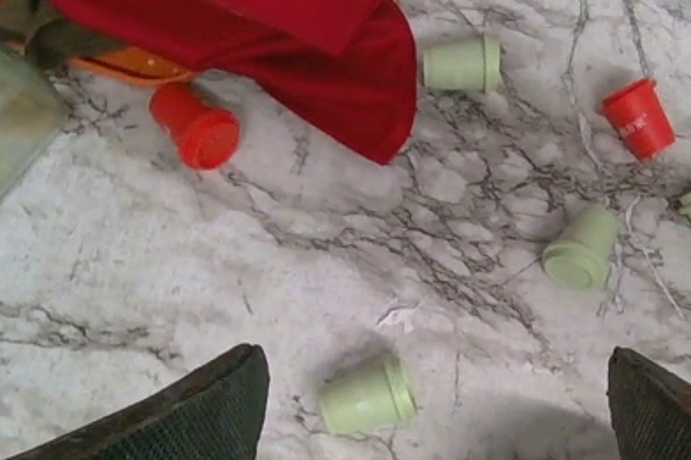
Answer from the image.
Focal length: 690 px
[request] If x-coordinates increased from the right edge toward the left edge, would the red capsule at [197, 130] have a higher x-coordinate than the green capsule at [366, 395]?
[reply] yes
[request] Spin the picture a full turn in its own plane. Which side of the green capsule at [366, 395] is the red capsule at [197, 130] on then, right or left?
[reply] left
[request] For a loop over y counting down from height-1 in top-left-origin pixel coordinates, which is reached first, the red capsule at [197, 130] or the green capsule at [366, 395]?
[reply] the green capsule
